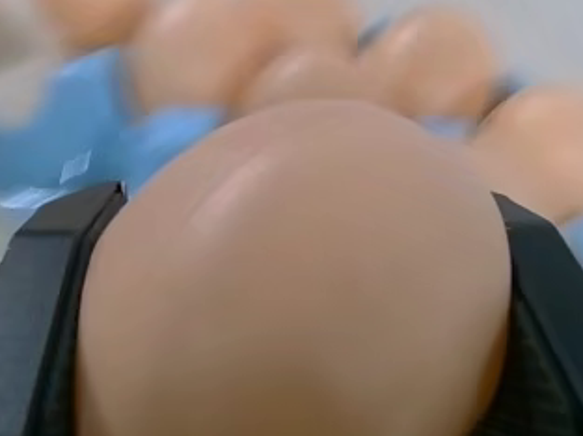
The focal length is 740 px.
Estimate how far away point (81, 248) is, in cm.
7.5
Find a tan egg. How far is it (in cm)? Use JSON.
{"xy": [289, 358], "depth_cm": 6.0}
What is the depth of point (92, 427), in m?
0.063
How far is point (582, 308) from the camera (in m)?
0.067
